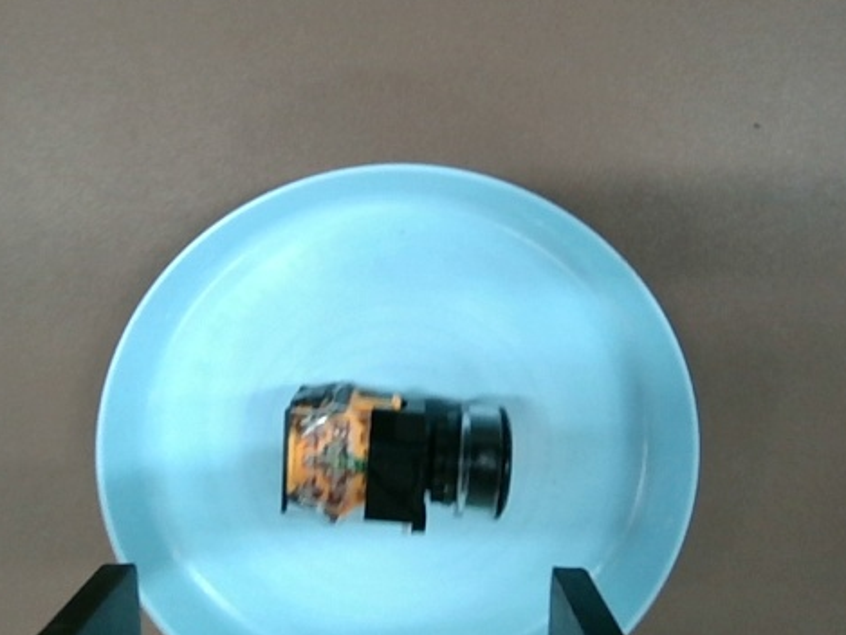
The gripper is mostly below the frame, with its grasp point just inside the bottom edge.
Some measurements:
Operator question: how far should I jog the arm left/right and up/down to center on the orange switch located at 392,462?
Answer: Right by 1.1 cm and up by 2.4 cm.
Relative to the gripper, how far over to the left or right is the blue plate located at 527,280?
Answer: Right by 5.3 cm.
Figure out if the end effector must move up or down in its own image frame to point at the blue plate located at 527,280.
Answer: Up.
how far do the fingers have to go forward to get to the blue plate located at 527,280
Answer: 6.0 cm.
